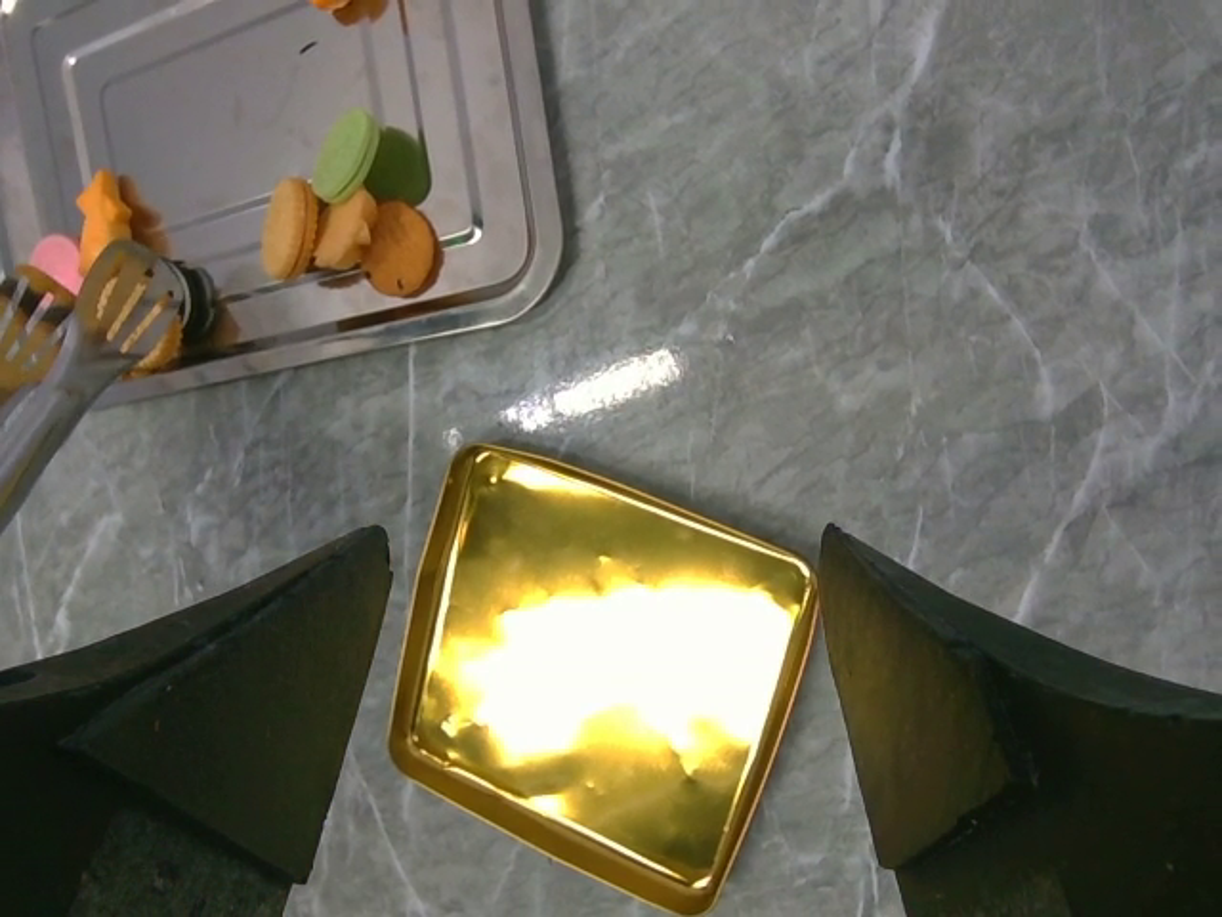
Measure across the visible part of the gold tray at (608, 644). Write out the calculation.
True size ≈ 18.0 cm
Edge pixels: (413, 606), (776, 748)
Size in the image = √((776 - 413)² + (748 - 606)²) = 390 px
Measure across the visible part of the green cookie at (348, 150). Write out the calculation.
True size ≈ 4.4 cm
Edge pixels: (331, 204), (362, 109)
Size in the image = √((362 - 331)² + (204 - 109)²) = 100 px
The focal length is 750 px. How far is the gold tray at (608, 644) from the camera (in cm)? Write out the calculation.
Depth = focal length · true size / size in the image = 750 · 18.0 / 390 = 34.6 cm
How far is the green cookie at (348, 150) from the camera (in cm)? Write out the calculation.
Depth = focal length · true size / size in the image = 750 · 4.4 / 100 = 33.0 cm
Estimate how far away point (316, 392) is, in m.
0.382
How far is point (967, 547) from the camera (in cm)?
28.9
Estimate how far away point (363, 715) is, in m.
0.394
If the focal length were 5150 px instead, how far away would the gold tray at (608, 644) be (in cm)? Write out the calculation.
Depth = focal length · true size / size in the image = 5150 · 18.0 / 390 = 237.7 cm
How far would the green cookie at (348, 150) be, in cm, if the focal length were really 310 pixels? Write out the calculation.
Depth = focal length · true size / size in the image = 310 · 4.4 / 100 = 13.6 cm
